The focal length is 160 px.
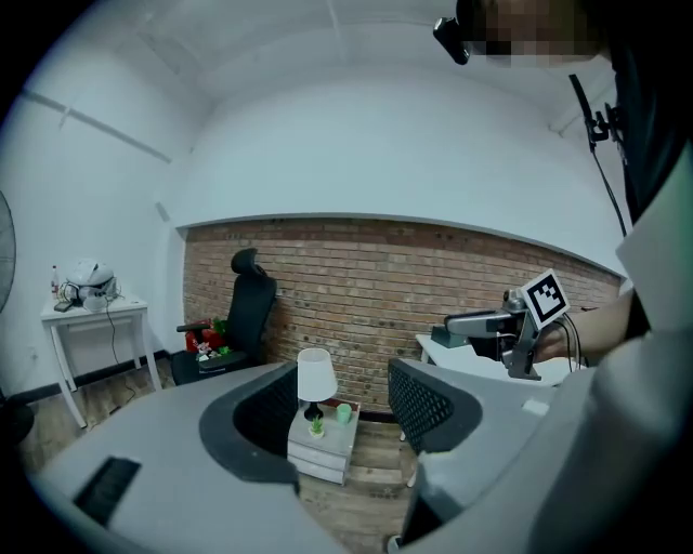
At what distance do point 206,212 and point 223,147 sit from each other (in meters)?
0.693

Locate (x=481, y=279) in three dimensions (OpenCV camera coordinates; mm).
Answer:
(903, -7, 913)

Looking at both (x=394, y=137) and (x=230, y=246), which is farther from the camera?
(x=230, y=246)

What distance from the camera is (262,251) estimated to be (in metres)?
1.171

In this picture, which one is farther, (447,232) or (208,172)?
(208,172)

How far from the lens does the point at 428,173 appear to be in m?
0.818

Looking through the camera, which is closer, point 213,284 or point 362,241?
point 362,241

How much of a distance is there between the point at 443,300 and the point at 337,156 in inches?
45.52

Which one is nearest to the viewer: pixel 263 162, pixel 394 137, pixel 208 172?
pixel 394 137

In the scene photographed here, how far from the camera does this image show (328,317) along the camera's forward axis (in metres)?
1.079

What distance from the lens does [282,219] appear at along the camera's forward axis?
3.751 ft

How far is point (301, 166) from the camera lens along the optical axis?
37.47 inches

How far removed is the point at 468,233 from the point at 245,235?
1676 millimetres

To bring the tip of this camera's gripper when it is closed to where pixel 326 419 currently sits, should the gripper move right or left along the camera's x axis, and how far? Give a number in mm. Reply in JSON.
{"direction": "left", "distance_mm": 109}

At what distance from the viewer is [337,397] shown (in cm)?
107.6

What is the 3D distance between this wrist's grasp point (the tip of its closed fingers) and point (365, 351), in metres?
1.026

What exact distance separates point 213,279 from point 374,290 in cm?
141.9

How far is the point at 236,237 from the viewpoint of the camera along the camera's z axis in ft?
4.004

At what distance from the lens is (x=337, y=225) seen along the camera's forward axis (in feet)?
3.518

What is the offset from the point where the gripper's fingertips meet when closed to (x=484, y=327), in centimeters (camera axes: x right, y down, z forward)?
(20.6, 1.9, 9.4)

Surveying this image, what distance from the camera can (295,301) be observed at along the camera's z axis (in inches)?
44.13

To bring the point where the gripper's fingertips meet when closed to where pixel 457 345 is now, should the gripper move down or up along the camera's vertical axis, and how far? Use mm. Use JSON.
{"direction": "down", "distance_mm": 291}

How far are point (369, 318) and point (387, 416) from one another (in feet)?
2.600

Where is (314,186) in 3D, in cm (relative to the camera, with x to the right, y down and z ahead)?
(-19.9, -59.5, 93.8)

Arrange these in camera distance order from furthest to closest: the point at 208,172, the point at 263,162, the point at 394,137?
the point at 208,172 → the point at 263,162 → the point at 394,137

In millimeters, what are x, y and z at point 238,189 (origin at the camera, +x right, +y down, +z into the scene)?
(-835, -709, 1043)

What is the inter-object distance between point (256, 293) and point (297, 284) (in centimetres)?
28.6
